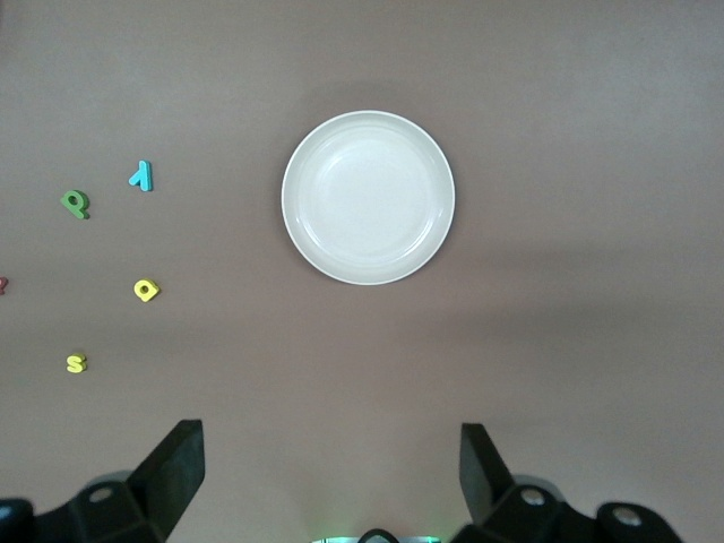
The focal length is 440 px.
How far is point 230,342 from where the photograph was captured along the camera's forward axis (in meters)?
0.573

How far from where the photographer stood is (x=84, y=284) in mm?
553

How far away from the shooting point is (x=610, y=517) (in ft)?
0.315

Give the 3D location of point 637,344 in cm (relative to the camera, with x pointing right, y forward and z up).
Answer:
(35.9, 57.1, -9.4)

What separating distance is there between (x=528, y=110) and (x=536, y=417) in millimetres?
402

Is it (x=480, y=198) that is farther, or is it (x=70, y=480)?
(x=70, y=480)

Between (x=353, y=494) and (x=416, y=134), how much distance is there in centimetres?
50.5

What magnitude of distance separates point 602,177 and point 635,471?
16.71 inches

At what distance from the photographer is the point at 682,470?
0.620m

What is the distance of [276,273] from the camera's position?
549 millimetres

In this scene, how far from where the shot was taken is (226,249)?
0.541 metres

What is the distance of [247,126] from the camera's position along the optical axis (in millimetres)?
504

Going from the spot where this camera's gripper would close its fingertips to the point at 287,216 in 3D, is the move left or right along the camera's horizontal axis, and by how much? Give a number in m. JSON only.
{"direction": "left", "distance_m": 0.079}

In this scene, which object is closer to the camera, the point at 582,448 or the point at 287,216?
the point at 287,216

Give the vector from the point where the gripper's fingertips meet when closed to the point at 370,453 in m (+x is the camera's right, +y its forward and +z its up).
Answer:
(0.019, 0.452, -0.194)

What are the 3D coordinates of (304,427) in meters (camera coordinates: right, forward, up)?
(-0.083, 0.605, -0.213)

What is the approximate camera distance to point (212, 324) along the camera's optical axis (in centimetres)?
56.7

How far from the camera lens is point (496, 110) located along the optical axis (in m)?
0.499

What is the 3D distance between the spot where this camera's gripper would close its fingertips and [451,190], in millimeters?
385

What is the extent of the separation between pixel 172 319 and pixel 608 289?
56.0 centimetres

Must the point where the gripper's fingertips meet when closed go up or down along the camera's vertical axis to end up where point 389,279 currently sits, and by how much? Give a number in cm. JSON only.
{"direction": "up", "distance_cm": 5.2}

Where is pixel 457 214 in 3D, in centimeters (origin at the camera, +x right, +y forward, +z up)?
(11.2, 53.0, 7.1)

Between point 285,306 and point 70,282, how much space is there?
0.903 feet

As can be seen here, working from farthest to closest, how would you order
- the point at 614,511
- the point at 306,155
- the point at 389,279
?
the point at 389,279 → the point at 306,155 → the point at 614,511

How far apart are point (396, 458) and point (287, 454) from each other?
0.504 ft

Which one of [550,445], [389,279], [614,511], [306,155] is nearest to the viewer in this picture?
[614,511]

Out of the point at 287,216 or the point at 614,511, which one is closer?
the point at 614,511
